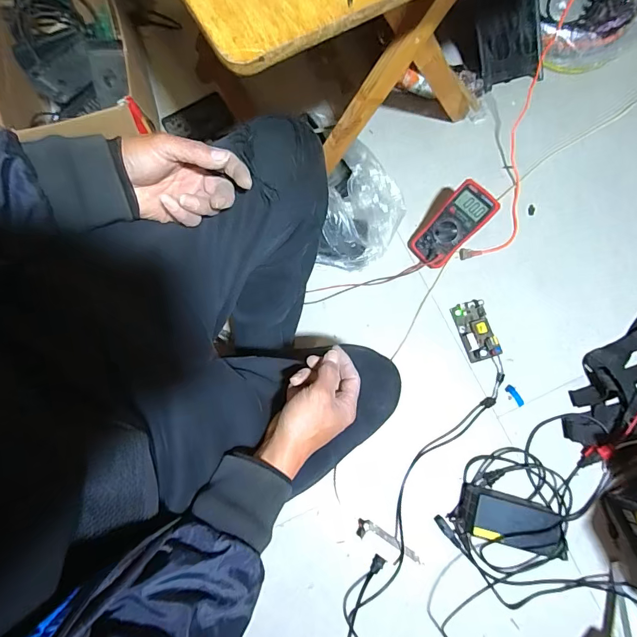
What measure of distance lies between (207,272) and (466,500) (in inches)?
25.47

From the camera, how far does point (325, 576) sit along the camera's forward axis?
778mm

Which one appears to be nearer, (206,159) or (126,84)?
(206,159)

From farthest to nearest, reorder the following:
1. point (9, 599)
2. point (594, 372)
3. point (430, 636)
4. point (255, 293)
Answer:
point (594, 372), point (430, 636), point (255, 293), point (9, 599)

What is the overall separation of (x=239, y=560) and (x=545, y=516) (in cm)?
63.4

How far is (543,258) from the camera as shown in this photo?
910mm

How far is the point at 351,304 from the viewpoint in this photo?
89.8 cm

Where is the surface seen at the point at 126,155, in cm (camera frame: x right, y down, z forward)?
(-18.2, -15.5, 38.5)

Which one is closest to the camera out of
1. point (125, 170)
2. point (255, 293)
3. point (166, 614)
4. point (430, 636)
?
point (166, 614)

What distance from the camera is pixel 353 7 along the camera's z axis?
0.397m

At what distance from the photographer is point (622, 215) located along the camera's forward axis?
37.39 inches

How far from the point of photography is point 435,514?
0.796m

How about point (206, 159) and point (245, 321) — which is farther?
point (245, 321)

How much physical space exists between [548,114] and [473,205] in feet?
1.275

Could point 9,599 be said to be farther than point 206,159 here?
No

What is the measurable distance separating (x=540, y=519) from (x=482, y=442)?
0.161m

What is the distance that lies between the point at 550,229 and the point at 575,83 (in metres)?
0.397

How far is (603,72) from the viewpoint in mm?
1001

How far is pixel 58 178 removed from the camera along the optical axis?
1.241 ft

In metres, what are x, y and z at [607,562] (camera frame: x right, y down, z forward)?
(0.549, 0.464, 0.769)

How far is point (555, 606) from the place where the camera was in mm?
757

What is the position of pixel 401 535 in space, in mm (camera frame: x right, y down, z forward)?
(162, 423, 789)

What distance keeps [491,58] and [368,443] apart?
0.933 m
